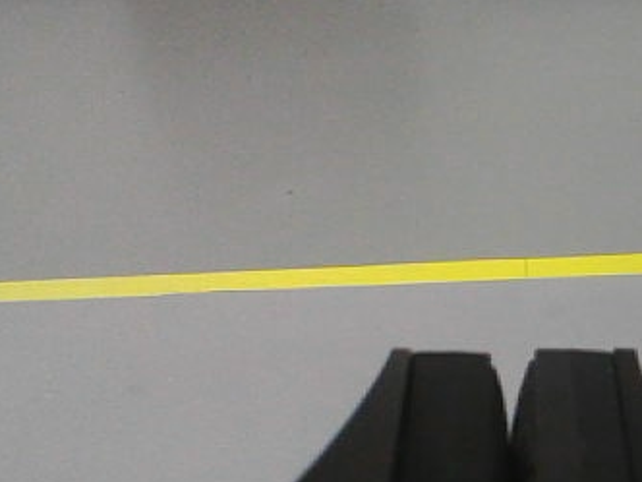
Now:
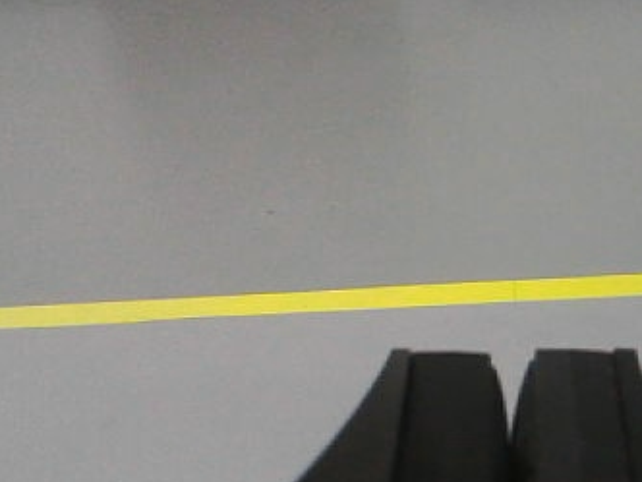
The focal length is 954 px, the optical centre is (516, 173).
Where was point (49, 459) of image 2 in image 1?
[76, 423]
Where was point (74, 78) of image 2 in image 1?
[97, 65]
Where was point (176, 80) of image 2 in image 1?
[197, 67]
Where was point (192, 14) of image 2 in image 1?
[211, 4]
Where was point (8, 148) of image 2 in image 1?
[34, 131]
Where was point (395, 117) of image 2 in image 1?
[410, 103]
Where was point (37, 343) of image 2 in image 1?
[64, 315]
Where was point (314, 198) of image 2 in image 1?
[330, 180]
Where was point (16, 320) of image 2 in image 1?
[43, 293]
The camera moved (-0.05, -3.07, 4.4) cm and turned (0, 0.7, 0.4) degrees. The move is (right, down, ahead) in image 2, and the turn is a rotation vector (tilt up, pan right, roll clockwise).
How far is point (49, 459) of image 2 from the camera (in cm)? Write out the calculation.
Same point in image 1: (76, 423)
Lens distortion: small
Without the rotation = (76, 423) rotated by (0, -0.7, -0.4) degrees = (64, 428)
Parallax in y = 428 - 459 = -31 px
Pixels from centre = 428 - 173 = 255 px
Depth = (focal length · move down - pixels from centre · move ahead) / parallax = (954 · (-3.07) - 255 · 4.4) / (-31) = (-2928.78 - 1122) / (-31) = -4050.78 / (-31) = 130.7 cm
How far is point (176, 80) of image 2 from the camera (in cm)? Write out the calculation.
Same point in image 1: (197, 67)
Lens distortion: small
Without the rotation = (197, 67) rotated by (0, -0.7, -0.4) degrees = (183, 69)
Parallax in y = 69 - 80 = -11 px
Pixels from centre = 69 - 173 = -104 px
Depth = (focal length · move down - pixels from centre · move ahead) / parallax = (954 · (-3.07) - (-104) · 4.4) / (-11) = (-2928.78 - (-457.6)) / (-11) = -2471.18 / (-11) = 224.7 cm
